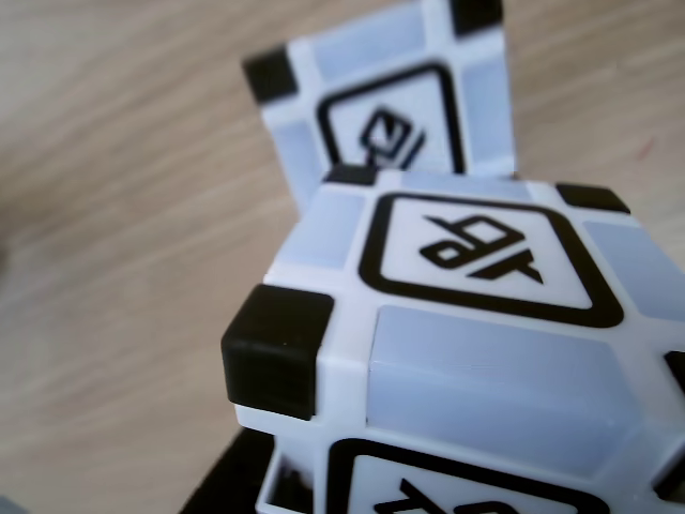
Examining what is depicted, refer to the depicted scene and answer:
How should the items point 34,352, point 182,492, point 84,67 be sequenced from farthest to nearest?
point 182,492, point 34,352, point 84,67

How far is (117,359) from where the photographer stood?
0.466 ft

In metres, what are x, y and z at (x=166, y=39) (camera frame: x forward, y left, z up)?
(0.095, 0.061, 0.079)

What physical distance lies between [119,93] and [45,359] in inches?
5.49

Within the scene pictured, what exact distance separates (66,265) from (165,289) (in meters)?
0.042

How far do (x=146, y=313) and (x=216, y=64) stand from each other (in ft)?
0.391

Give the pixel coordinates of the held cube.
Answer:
(471, 320)

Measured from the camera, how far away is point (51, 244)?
0.115 m

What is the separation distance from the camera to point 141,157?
4.25 inches

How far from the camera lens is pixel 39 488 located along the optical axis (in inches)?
6.75

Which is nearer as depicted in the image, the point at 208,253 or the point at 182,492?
the point at 208,253

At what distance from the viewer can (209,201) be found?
0.391 feet

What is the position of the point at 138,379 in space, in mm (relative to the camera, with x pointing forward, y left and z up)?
(149, 111, -70)

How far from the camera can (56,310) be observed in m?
0.126

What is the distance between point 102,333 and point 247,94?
0.138 m

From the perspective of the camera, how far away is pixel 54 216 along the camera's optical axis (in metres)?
0.111

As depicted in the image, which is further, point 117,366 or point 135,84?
point 117,366

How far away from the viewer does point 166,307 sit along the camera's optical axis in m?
0.135
